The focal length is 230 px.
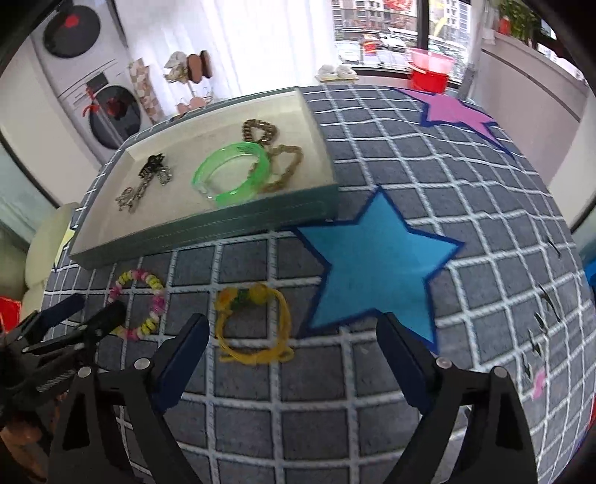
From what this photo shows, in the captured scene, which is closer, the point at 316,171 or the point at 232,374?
the point at 232,374

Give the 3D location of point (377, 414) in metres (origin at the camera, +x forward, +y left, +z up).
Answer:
(0.100, -0.049, -0.091)

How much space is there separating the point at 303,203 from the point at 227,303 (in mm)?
83

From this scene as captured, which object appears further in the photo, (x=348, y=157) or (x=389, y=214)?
(x=348, y=157)

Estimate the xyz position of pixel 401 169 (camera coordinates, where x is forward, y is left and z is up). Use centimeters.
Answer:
(18.8, -10.3, 8.0)

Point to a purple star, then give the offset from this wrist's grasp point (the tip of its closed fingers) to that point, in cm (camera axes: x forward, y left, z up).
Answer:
(458, 112), offset (11.2, -26.9, 26.6)

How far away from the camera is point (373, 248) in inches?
5.99

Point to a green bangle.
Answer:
(231, 175)

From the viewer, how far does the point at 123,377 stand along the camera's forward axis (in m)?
0.06

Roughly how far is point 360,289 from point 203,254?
0.12 m

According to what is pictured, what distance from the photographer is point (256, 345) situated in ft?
0.43

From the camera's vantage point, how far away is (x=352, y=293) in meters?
0.14

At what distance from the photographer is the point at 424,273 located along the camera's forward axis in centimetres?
13.7

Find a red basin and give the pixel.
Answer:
(428, 75)

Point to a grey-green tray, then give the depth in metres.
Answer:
[194,233], 0.165 metres

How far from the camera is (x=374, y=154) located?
0.20 metres

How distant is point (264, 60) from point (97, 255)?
1.75 meters

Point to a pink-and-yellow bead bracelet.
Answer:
[140,305]

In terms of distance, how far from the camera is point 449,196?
0.538ft

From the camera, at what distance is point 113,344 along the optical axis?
0.467 ft

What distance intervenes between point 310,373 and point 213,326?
7.0 cm

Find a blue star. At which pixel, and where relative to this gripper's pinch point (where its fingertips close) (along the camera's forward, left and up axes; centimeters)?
(376,264), offset (1.7, -5.6, 2.9)
